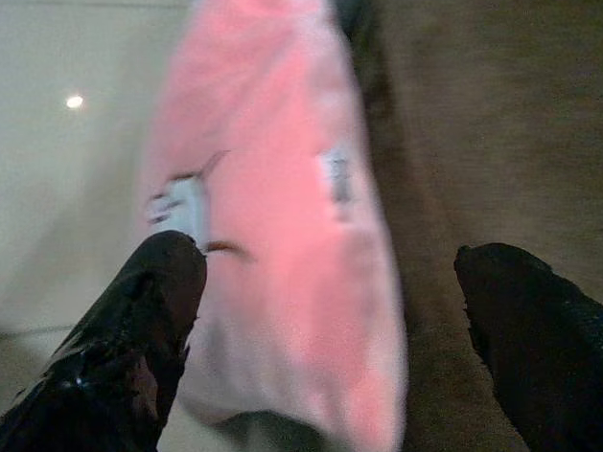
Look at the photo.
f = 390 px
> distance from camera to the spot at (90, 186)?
0.541 m
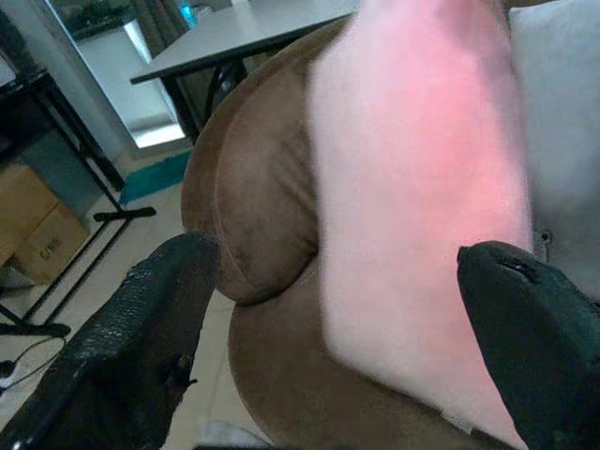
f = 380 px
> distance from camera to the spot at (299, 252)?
0.743 m
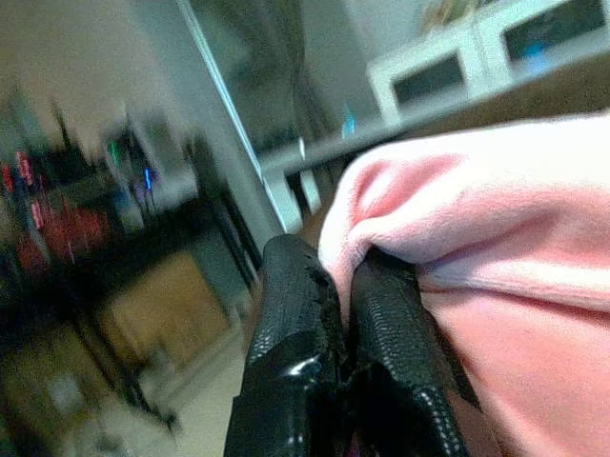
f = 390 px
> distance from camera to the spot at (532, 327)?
0.070 m
